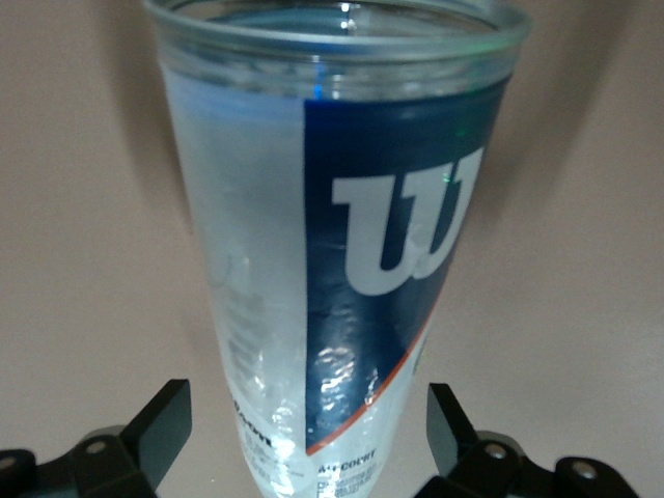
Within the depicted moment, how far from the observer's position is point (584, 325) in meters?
0.200

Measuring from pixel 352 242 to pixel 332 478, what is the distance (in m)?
0.115

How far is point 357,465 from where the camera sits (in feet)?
0.491

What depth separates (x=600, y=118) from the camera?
0.134 metres

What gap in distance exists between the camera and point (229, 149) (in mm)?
72

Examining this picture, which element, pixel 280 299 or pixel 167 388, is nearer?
pixel 280 299

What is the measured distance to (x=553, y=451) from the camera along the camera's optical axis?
288mm

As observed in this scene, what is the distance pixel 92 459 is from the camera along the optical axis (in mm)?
99

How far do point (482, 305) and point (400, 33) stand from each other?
0.128 m

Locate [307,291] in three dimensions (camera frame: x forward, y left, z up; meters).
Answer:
(0.087, 0.006, -0.008)

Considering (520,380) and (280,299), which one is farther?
(520,380)

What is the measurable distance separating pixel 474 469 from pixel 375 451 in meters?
0.061

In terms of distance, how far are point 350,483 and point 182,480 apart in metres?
0.246

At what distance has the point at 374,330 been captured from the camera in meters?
0.098

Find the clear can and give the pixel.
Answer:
(342, 240)

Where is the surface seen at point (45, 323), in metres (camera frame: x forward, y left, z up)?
(0.208, 0.152, -0.036)

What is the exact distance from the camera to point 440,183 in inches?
3.01

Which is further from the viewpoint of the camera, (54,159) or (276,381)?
(54,159)
